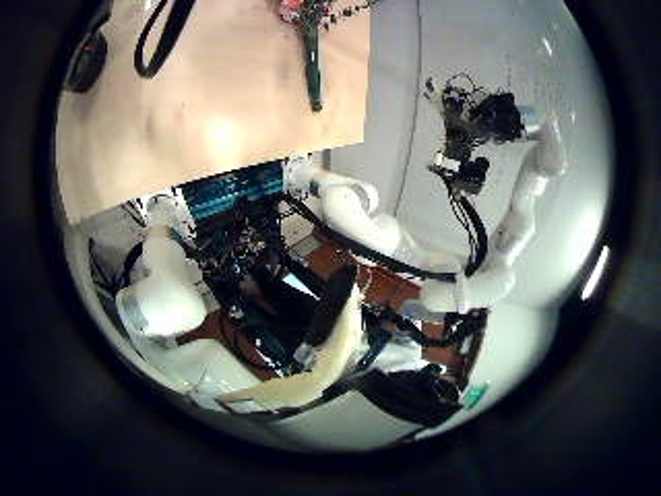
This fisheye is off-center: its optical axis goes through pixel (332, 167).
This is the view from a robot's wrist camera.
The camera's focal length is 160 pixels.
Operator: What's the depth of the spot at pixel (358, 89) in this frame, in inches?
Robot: 26.5 in
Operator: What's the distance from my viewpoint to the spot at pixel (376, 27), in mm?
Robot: 964 mm
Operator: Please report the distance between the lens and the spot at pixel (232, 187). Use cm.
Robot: 41.8 cm
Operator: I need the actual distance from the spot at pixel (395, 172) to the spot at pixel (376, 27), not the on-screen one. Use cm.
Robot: 119.9 cm
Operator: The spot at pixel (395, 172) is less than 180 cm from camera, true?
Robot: yes
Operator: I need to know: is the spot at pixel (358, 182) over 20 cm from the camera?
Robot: yes
